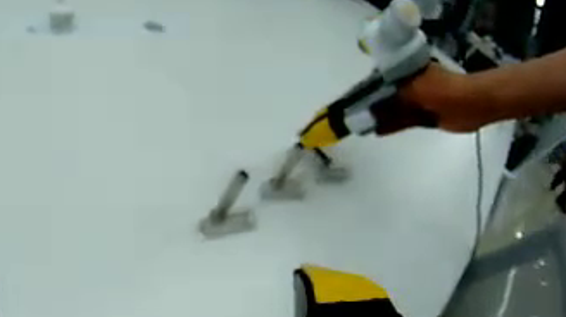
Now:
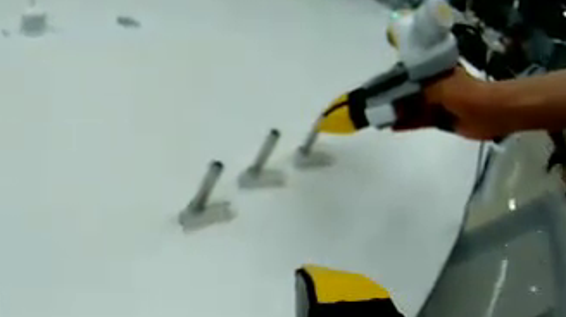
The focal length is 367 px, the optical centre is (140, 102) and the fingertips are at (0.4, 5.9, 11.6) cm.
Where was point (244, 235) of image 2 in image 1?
[264, 245]
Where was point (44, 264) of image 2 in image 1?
[55, 264]
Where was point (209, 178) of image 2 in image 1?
[233, 187]
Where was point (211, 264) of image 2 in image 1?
[228, 273]
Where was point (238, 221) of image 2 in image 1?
[259, 231]
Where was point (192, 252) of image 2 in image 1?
[209, 260]
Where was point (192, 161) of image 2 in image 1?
[214, 169]
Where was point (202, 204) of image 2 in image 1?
[224, 213]
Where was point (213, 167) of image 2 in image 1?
[238, 177]
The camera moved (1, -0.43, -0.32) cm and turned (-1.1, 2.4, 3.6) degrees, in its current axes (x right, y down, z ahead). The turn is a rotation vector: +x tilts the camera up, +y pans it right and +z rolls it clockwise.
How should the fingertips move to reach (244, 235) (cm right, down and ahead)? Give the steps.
Same point in image 1: (264, 245)
Lens distortion: too large to triangulate
Estimated depth ≈ 30.6 cm
Right of the camera ≈ 9.4 cm
Down from the camera ≈ 12.0 cm
From the fingertips = (right, down, depth) − fingertips = (9.4, 12.0, 30.6) − (0.4, 5.9, 11.6) = (9.0, 6.1, 19.0) cm
Between the fingers? no
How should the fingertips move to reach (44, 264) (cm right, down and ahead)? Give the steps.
Same point in image 1: (55, 264)
Lens distortion: too large to triangulate
Estimated depth ≈ 25.0 cm
Right of the camera ≈ -7.2 cm
Down from the camera ≈ 12.2 cm
From the fingertips = (right, down, depth) − fingertips = (-7.2, 12.2, 25.0) − (0.4, 5.9, 11.6) = (-7.6, 6.3, 13.4) cm
Between the fingers? no
